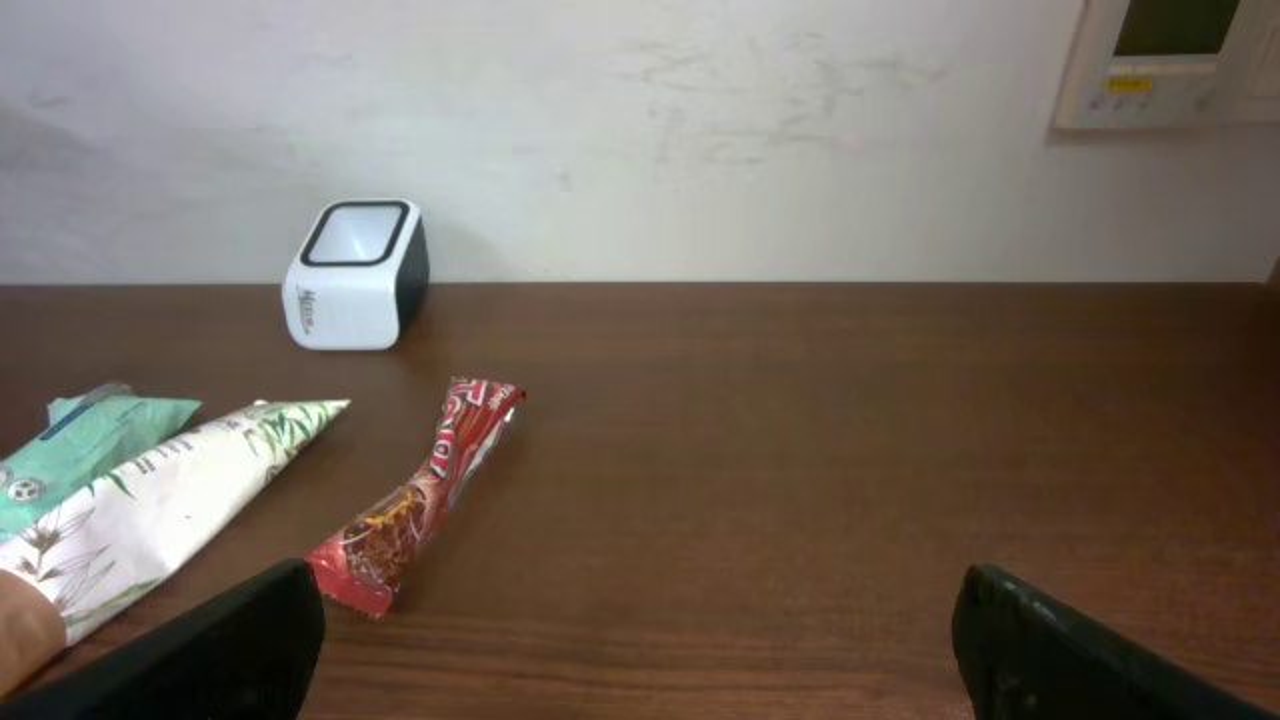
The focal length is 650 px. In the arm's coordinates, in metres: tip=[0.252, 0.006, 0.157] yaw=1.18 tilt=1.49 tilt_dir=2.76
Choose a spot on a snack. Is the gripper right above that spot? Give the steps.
Snack: at (363, 559)
Going straight down, the gripper lands: below the picture
Offset right in the picture: about -0.133 m
Offset up in the picture: about 0.152 m
Picture right, in the arm's axes = (cos(yaw), sin(yaw)) = (cos(1.18), sin(1.18)) = (0.381, 0.925)
Picture up, in the arm's axes = (-sin(yaw), cos(yaw)) = (-0.925, 0.381)
Move = offset right * picture right + offset up * picture up = -0.133 * (0.381, 0.925) + 0.152 * (-0.925, 0.381) = (-0.191, -0.065) m
New position = tip + move = (0.252, 0.006) + (-0.191, -0.065) = (0.061, -0.059) m
Length of the move = sqrt((-0.191)^2 + (-0.065)^2) = 0.202 m
Lined up (within 0.02 m)? 0.202 >= 0.02, so no
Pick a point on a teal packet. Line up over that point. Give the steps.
Teal packet: at (109, 423)
Going straight down, the gripper lands: below the picture
Offset right in the picture: about -0.315 m
Offset up in the picture: about 0.242 m
Picture right, in the arm's axes = (cos(yaw), sin(yaw)) = (cos(1.18), sin(1.18)) = (0.381, 0.925)
Picture up, in the arm's axes = (-sin(yaw), cos(yaw)) = (-0.925, 0.381)
Move = offset right * picture right + offset up * picture up = -0.315 * (0.381, 0.925) + 0.242 * (-0.925, 0.381) = (-0.344, -0.199) m
New position = tip + move = (0.252, 0.006) + (-0.344, -0.199) = (-0.092, -0.193) m
Length of the move = sqrt((-0.344)^2 + (-0.199)^2) = 0.397 m
Lined up before moving (within 0.02 m)? 0.397 >= 0.02, so no
